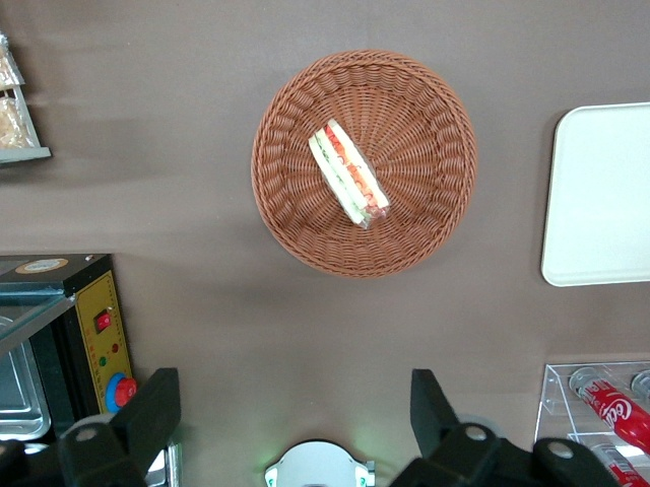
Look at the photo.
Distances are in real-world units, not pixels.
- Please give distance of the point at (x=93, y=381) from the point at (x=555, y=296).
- 0.702 metres
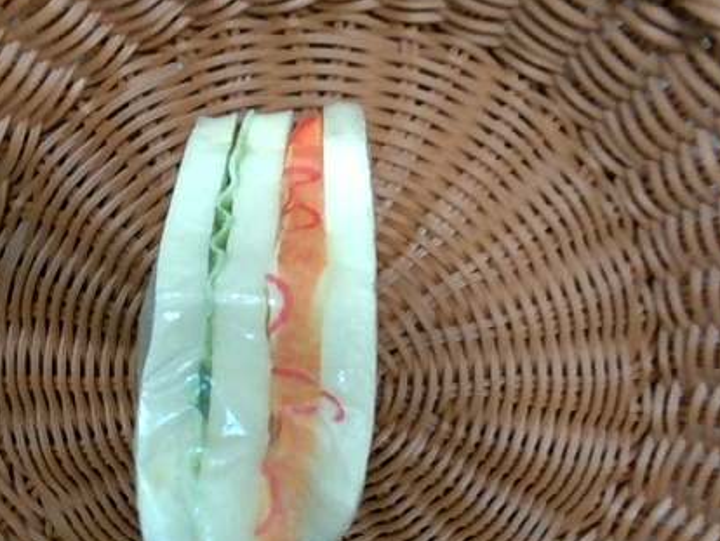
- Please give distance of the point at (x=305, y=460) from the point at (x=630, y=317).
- 0.134 metres
